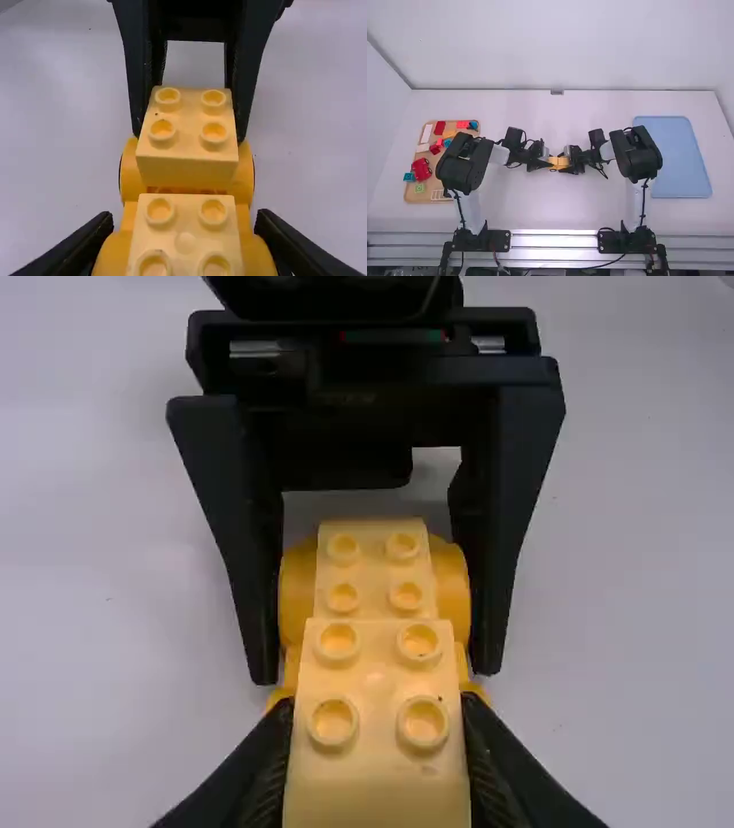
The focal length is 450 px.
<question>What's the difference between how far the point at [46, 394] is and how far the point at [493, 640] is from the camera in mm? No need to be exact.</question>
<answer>113 mm</answer>
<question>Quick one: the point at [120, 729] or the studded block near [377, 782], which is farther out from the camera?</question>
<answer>the point at [120, 729]</answer>
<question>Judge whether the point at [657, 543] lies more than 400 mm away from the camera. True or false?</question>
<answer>false</answer>
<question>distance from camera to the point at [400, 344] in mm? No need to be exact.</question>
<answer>115 mm</answer>
